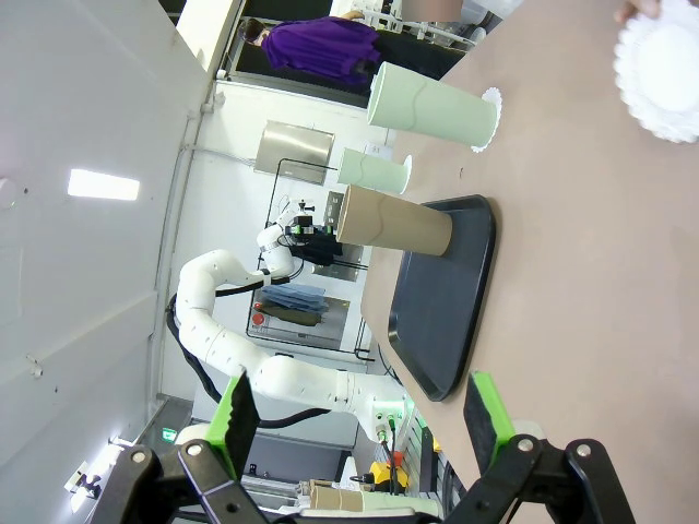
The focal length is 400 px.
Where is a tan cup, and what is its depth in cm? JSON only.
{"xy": [377, 218], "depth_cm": 53.2}
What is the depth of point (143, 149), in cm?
289.7
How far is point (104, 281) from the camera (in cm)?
269.6
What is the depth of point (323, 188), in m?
4.295
